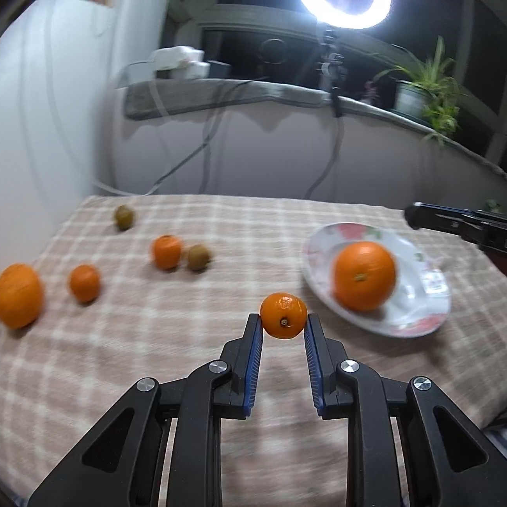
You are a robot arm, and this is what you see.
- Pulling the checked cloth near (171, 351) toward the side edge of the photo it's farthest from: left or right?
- right
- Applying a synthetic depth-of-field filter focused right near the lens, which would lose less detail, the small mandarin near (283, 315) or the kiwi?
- the small mandarin
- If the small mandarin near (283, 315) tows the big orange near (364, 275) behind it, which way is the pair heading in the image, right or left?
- left
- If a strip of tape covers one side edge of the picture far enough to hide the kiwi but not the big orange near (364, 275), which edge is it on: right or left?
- left
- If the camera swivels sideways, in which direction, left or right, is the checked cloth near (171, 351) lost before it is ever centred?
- right
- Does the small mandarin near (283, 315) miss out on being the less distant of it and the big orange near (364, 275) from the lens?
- no
